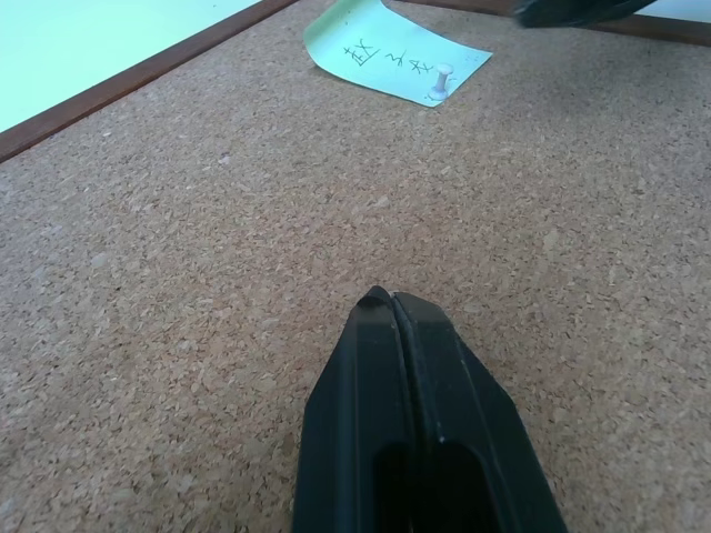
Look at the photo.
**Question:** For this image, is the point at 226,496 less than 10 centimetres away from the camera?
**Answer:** Yes

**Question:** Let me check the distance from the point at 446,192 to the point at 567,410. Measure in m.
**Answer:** About 0.072 metres apart.

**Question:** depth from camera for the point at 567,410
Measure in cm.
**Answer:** Looks like 9.1 centimetres.

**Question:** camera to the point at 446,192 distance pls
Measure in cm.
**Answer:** Maybe 13.6 centimetres.

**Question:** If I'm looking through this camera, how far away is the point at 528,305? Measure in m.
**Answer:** 0.108 metres from the camera.

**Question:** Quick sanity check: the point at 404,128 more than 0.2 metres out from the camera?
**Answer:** No

